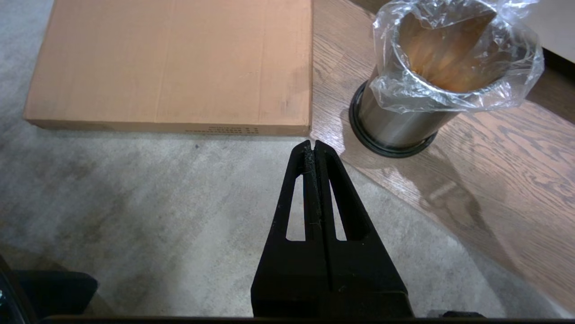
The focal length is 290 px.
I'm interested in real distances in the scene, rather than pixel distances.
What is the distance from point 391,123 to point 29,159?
925 millimetres

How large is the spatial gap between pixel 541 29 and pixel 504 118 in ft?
0.705

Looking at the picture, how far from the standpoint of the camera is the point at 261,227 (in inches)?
27.82

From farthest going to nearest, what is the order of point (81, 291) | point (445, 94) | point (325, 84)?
1. point (325, 84)
2. point (81, 291)
3. point (445, 94)

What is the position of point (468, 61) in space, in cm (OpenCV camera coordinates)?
(32.7, -19.1, 52.1)

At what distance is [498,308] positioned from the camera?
25.41 inches

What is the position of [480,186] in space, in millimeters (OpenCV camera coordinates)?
(480, 45, 722)

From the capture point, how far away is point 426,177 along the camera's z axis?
0.731 meters

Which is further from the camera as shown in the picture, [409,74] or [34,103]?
[34,103]

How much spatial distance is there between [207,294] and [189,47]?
1.990 feet

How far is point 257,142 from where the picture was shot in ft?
2.491

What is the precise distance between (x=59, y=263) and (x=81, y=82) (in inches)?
17.79

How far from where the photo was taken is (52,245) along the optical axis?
2.374 feet

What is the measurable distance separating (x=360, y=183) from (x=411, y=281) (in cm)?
25.0

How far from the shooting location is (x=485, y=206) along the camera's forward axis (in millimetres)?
708

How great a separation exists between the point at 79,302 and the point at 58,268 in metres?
0.129

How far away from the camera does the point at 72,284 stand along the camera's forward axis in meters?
0.613

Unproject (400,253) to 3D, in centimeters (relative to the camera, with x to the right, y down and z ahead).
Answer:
(26.4, 19.9, 68.2)

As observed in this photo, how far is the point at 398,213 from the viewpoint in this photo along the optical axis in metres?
0.706

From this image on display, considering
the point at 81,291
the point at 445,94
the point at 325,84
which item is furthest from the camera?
the point at 325,84

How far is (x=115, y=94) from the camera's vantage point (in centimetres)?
71.5

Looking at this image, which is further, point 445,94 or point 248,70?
point 248,70

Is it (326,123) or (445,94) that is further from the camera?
(326,123)
